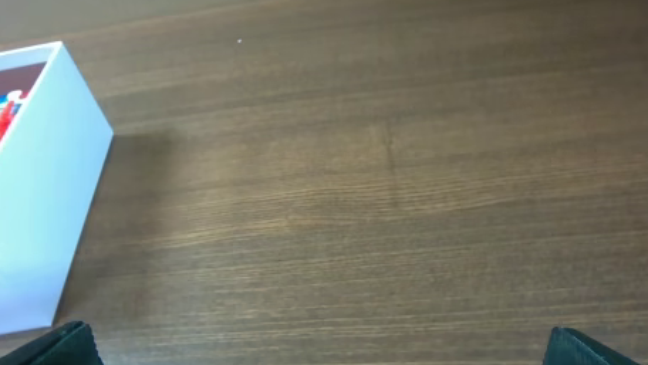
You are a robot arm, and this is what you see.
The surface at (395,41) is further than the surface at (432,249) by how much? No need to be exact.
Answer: 18 centimeters.
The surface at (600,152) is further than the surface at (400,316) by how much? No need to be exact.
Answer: 7 centimeters.
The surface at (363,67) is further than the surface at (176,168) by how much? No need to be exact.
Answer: 7 centimeters.
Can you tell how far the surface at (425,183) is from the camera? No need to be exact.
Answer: 32 centimeters.
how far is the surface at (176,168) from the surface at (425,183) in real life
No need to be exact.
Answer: 19 centimeters.
